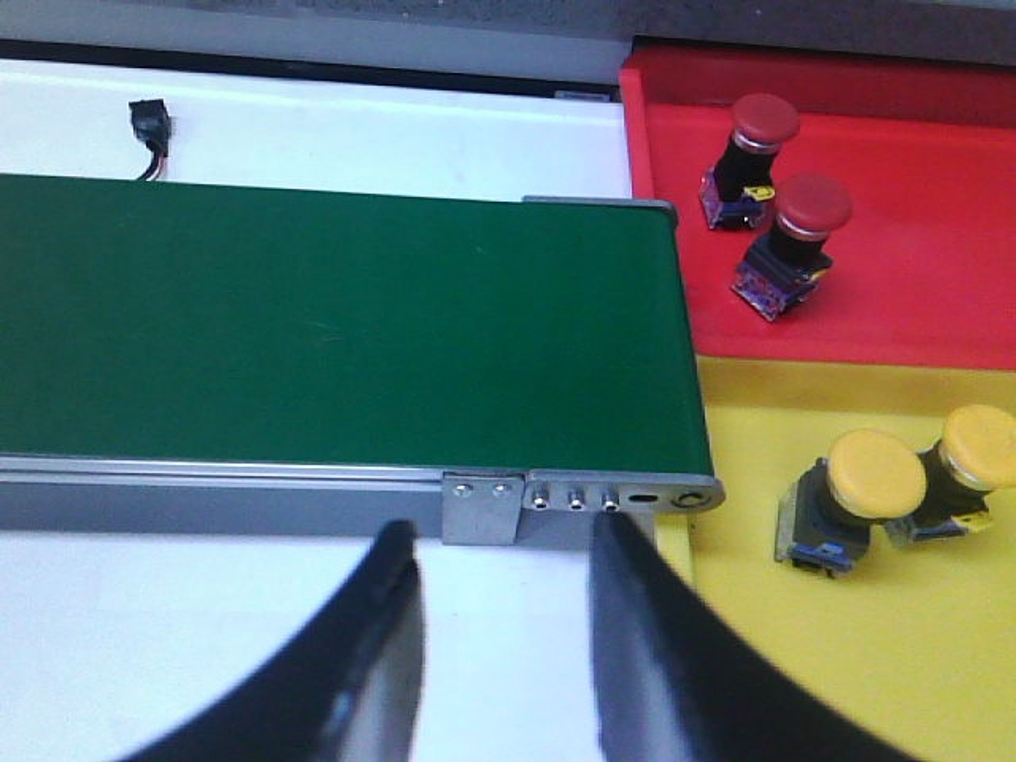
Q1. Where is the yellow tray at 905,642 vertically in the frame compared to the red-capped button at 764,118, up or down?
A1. Down

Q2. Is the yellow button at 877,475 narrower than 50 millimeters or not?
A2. Yep

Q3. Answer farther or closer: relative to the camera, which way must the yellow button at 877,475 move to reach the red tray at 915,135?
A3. Farther

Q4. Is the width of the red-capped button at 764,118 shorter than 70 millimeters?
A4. Yep

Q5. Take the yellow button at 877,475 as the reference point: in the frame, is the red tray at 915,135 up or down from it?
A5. Up

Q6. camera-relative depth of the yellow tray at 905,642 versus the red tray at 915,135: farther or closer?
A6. Closer

